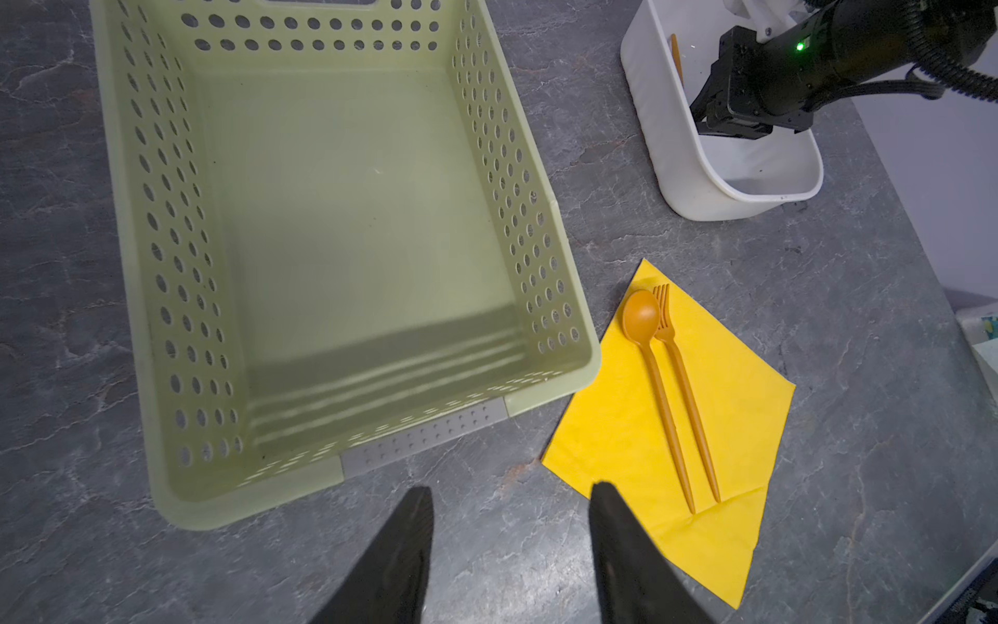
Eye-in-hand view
Measured sideways from the fingers, the position of the spoon at (642, 313) is 12.2 cm to the right.
The camera sees the yellow paper napkin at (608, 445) at a depth of 28.2 cm.
Measured along the approach axis, the fingertips are short of the spoon at (642, 313) by 20.6 cm.
In the photo, the yellow paper napkin is found to the right of the gripper.
